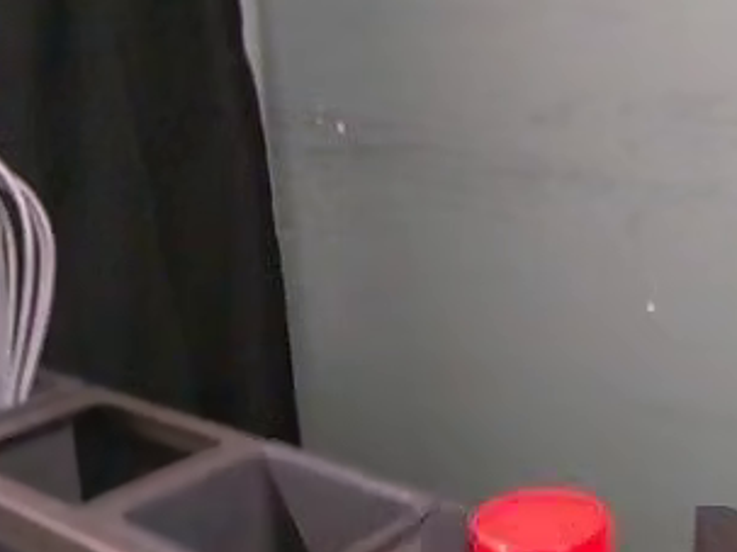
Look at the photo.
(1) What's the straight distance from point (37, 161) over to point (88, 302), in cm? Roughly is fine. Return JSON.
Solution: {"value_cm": 14}
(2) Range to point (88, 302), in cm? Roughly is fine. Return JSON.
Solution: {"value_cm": 97}
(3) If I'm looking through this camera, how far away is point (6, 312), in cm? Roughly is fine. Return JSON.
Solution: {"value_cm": 33}
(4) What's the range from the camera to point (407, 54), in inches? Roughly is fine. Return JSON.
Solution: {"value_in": 34}
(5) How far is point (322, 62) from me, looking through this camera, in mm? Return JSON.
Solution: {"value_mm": 923}
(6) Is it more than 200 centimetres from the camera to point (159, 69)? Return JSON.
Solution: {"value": false}
